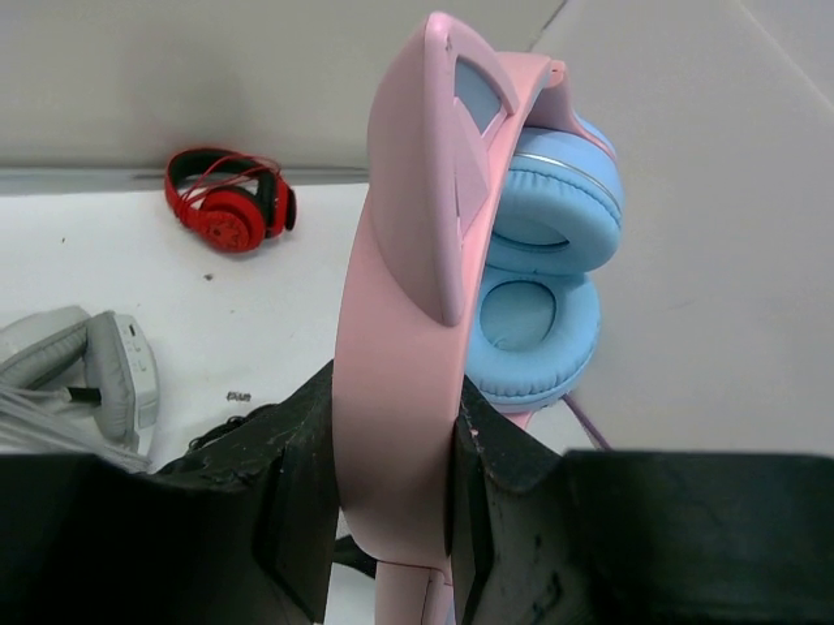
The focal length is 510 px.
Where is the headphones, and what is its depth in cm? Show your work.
Location: (232, 218)
Endpoints: (167, 200), (295, 200)
Size in the image = 295 - 167 = 128 px
Real size ≈ 16.2 cm
Depth = focal length * real size / size in the image = 510 * 16.2 / 128 = 64.5 cm
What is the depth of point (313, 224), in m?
0.812
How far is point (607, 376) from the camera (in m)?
0.872
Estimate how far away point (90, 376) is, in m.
0.474
